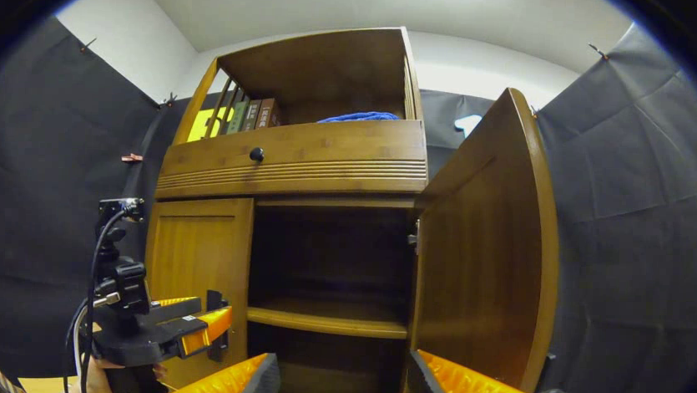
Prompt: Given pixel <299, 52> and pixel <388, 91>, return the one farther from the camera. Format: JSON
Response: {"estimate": "pixel <388, 91>"}

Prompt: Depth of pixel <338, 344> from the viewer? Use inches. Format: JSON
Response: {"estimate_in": 25.4}

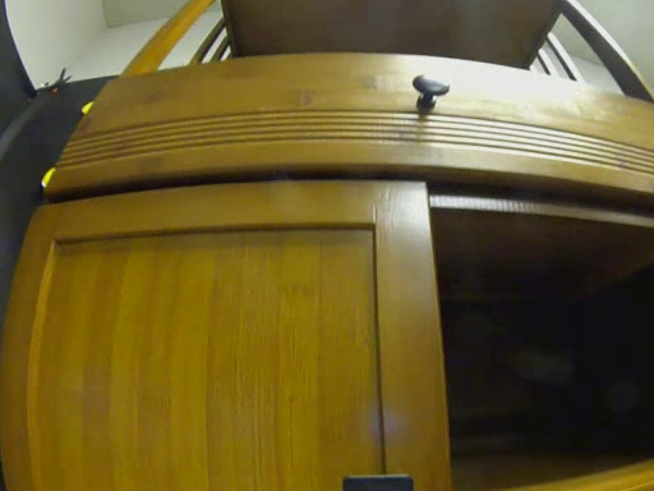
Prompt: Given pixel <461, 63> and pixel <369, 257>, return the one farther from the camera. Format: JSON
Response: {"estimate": "pixel <461, 63>"}

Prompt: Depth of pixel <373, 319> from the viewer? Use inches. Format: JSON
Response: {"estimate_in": 8.2}

